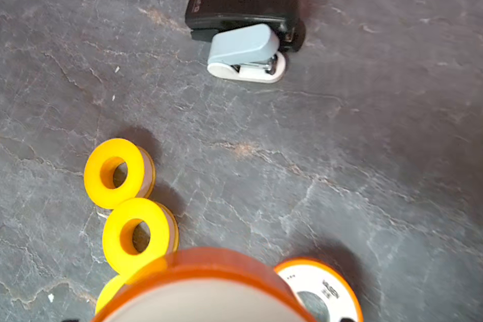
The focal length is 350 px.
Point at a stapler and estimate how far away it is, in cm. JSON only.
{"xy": [246, 56], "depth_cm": 27.5}
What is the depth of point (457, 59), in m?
0.269
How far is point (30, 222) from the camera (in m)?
0.336
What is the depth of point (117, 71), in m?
0.353
